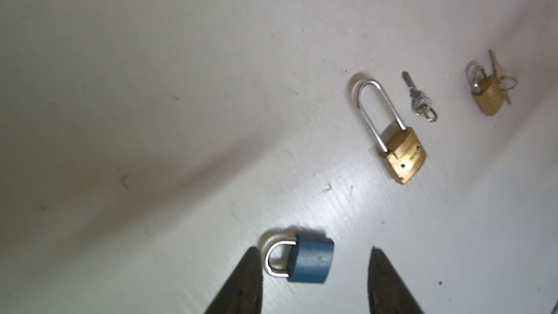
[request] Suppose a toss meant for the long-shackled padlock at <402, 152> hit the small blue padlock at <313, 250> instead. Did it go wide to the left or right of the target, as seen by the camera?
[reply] left
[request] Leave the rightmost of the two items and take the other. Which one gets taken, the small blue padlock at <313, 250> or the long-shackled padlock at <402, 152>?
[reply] the small blue padlock
